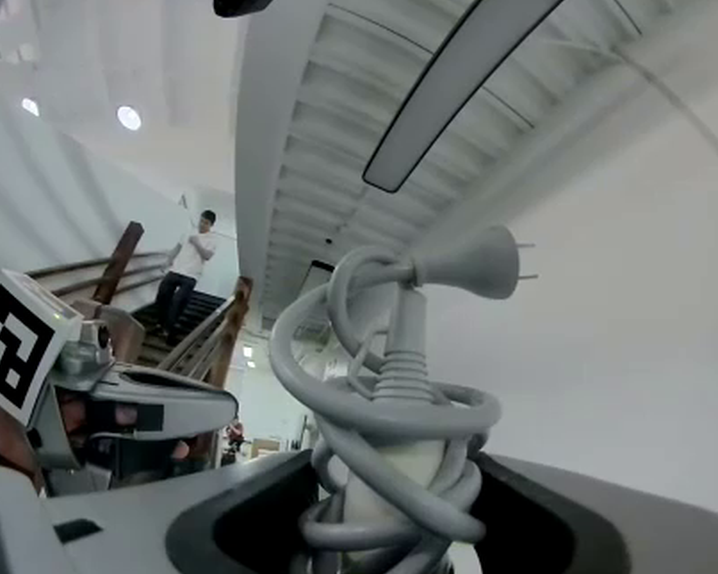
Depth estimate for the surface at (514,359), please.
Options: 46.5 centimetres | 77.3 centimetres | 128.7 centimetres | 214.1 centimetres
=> 77.3 centimetres
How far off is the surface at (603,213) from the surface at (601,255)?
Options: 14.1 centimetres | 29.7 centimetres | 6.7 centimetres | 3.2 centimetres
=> 14.1 centimetres
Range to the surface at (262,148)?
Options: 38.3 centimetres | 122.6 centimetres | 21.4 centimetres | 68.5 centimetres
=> 122.6 centimetres
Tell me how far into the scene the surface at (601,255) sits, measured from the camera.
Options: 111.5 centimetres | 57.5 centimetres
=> 57.5 centimetres
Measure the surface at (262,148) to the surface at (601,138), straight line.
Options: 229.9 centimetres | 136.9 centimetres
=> 136.9 centimetres
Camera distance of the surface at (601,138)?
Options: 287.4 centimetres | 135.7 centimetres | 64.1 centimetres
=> 64.1 centimetres
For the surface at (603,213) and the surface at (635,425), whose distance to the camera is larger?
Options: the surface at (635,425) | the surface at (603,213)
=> the surface at (603,213)
